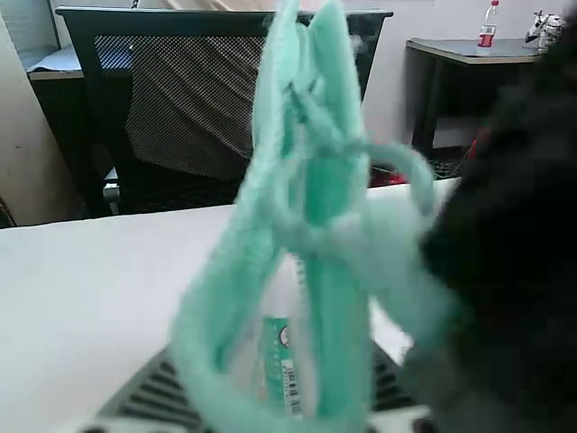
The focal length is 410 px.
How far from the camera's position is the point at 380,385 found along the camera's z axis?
106 millimetres
